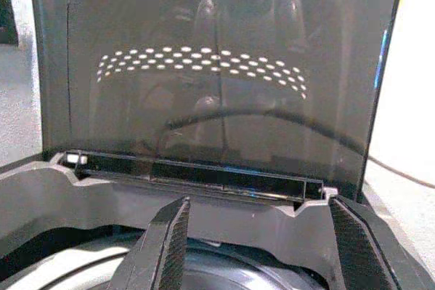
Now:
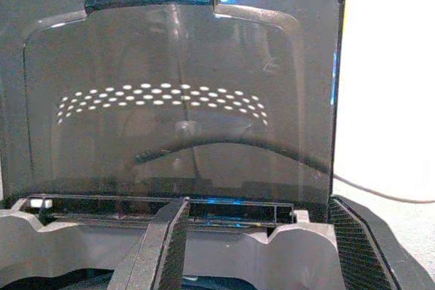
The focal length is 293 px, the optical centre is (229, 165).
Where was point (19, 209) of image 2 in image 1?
[57, 163]
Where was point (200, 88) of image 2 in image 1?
[241, 55]
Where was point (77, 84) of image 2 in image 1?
[118, 43]
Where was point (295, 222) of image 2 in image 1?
[323, 198]
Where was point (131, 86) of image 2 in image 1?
[170, 49]
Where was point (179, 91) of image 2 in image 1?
[219, 58]
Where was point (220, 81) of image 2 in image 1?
[262, 49]
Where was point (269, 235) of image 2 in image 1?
[296, 209]
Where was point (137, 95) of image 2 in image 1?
[176, 59]
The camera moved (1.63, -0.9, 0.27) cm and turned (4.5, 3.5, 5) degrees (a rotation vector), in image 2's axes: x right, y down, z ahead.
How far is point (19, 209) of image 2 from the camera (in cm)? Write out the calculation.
Same point in image 1: (57, 163)
Lens distortion: small
Without the rotation = (57, 163) rotated by (-4.5, -3.5, -5) degrees = (33, 203)
Parallax in x = 33 - 19 = 14 px
Pixels from centre = 33 - 229 = -196 px
Depth = (focal length * move right - pixels from centre * move ahead) / parallax = (293 * 1.63 - (-196) * 0.27) / 14 = (477.59 - (-52.92)) / 14 = 530.51 / 14 = 37.9 cm
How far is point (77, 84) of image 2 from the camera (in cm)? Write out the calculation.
Same point in image 1: (118, 43)
Lens distortion: small
Without the rotation = (118, 43) rotated by (-4.5, -3.5, -5) degrees = (91, 77)
Parallax in x = 91 - 77 = 14 px
Pixels from centre = 91 - 229 = -138 px
Depth = (focal length * move right - pixels from centre * move ahead) / parallax = (293 * 1.63 - (-138) * 0.27) / 14 = (477.59 - (-37.26)) / 14 = 514.85 / 14 = 36.8 cm
